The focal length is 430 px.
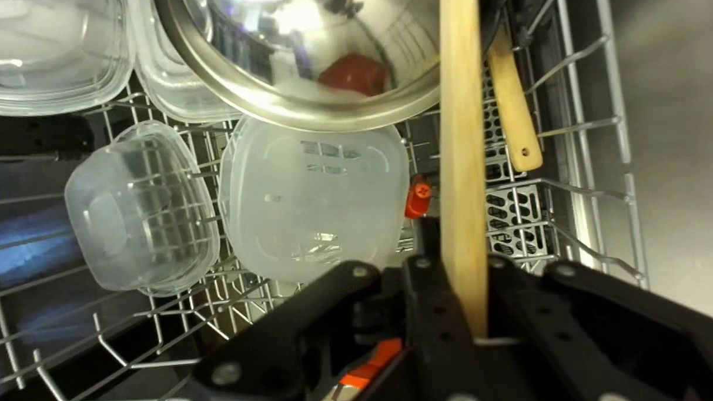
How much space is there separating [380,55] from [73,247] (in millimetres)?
393

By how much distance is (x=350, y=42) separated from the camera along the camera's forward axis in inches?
10.94

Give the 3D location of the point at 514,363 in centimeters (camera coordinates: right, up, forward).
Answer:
(3.3, -3.4, 8.9)

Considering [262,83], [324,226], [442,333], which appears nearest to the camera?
[442,333]

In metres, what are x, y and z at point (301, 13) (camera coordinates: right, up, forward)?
(-0.035, 0.120, 0.278)

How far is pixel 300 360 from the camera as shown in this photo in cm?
9.4

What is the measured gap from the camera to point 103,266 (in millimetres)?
446

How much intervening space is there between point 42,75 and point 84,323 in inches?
10.52

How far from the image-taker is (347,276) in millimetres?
118

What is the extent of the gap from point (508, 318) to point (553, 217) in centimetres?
32.4

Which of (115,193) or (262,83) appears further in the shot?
(115,193)

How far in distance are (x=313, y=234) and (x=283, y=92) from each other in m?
0.114

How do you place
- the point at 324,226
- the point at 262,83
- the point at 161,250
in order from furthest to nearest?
1. the point at 161,250
2. the point at 324,226
3. the point at 262,83

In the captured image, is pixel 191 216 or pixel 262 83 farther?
pixel 191 216

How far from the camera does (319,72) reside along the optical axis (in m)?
0.297

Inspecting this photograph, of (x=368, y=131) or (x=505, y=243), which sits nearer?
(x=368, y=131)

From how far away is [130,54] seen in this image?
37.5 centimetres

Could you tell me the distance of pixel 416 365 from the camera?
0.085m

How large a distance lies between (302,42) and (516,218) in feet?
0.866

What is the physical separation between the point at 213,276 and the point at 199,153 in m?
0.153

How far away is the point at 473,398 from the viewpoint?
0.070 metres

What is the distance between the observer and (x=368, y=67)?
0.292m

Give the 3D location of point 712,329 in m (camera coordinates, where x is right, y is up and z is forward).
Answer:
(0.080, -0.029, 0.096)
